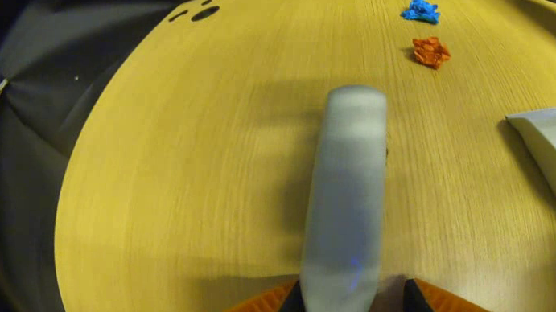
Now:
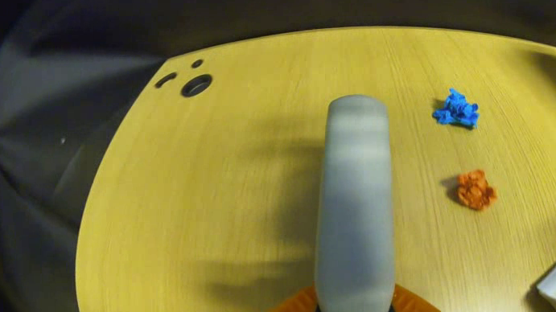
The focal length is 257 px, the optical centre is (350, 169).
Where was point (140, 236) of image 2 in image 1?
[141, 118]
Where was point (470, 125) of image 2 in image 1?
[432, 21]
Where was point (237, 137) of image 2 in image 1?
[237, 39]
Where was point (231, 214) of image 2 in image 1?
[222, 84]
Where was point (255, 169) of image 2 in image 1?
[247, 55]
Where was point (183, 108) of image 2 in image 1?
[194, 32]
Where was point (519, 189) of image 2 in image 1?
[476, 69]
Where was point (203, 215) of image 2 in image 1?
[199, 89]
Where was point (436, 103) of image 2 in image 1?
[403, 14]
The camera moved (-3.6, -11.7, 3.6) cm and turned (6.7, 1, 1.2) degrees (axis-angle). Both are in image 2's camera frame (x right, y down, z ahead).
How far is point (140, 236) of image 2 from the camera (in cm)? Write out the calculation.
In image 1: (141, 118)
Lens distortion: too large to triangulate
Depth by eye ≈ 19.4 cm
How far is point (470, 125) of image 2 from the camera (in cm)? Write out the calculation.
In image 1: (432, 21)
Lens distortion: too large to triangulate
Depth by eye ≈ 24.7 cm
